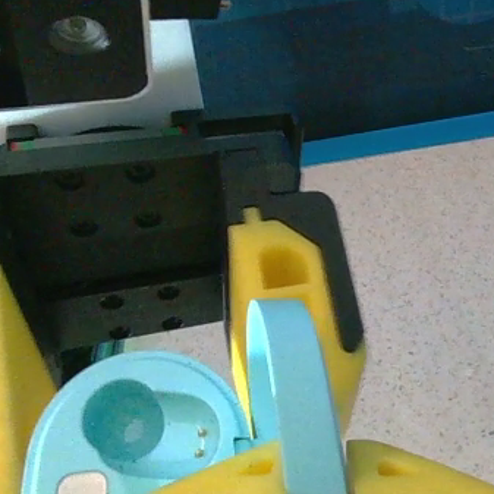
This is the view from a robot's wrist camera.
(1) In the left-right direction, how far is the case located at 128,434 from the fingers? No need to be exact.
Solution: 4 cm left.
